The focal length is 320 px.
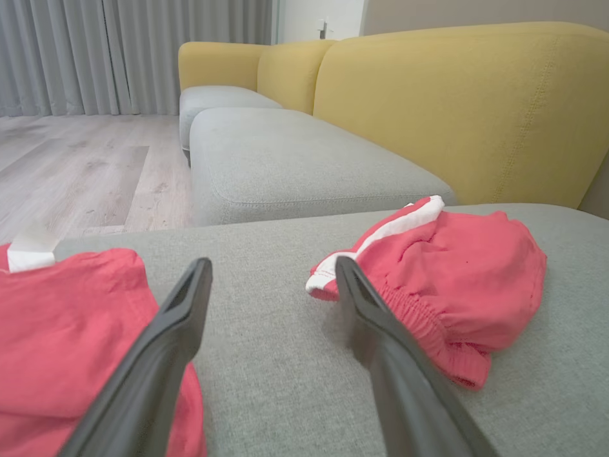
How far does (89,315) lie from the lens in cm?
17.7

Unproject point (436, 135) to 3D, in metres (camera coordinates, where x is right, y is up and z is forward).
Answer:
(0.334, 0.235, 0.845)

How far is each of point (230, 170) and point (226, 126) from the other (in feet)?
1.390

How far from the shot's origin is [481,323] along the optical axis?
0.192 metres

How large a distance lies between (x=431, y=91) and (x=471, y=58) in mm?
119

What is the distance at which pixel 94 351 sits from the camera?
15.4 centimetres

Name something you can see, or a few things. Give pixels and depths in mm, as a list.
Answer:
- yellow backrest (472, 106): 746 mm

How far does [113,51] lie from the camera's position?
2.810 m

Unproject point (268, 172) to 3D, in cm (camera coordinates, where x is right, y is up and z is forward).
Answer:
(-7.3, 11.3, 64.2)

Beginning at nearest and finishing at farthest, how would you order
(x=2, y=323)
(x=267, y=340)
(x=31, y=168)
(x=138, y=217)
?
(x=2, y=323), (x=267, y=340), (x=138, y=217), (x=31, y=168)

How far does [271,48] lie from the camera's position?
2.318 metres

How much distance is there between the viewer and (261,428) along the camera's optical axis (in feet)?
0.544

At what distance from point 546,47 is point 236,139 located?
2.235 ft

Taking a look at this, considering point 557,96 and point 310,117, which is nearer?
point 557,96

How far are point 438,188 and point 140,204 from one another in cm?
110.4

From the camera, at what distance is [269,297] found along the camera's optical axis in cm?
25.8

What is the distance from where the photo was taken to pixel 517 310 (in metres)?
0.217

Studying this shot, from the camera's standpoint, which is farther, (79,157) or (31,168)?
(79,157)
